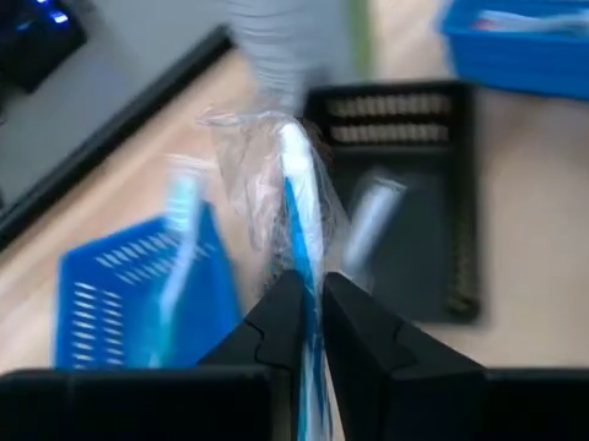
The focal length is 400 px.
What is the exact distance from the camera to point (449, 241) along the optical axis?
0.254 metres

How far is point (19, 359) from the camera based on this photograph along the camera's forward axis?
0.297 metres

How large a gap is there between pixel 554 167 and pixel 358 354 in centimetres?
25.5

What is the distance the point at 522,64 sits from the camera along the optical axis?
26.7cm

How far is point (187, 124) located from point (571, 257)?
31.5 centimetres

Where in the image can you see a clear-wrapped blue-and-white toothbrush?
(296,195)

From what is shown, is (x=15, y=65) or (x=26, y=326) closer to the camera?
(x=26, y=326)

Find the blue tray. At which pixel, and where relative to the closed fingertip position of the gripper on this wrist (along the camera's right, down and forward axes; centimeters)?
(133, 294), offset (-12.8, 3.6, 18.5)

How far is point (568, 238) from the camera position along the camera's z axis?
24.1 cm

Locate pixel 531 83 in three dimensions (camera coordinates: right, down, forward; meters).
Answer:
(0.163, -0.094, 0.279)

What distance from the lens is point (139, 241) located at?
0.265m

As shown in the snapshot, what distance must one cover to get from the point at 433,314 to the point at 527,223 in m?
0.083

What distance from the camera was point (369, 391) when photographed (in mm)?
65

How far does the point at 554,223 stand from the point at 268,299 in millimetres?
230

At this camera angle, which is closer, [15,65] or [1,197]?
[1,197]

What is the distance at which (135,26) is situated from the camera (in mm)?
2032

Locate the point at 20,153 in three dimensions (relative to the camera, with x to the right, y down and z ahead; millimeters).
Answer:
(-1276, -311, 1780)

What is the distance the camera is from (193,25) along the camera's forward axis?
1.906 metres

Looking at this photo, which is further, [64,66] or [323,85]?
[64,66]
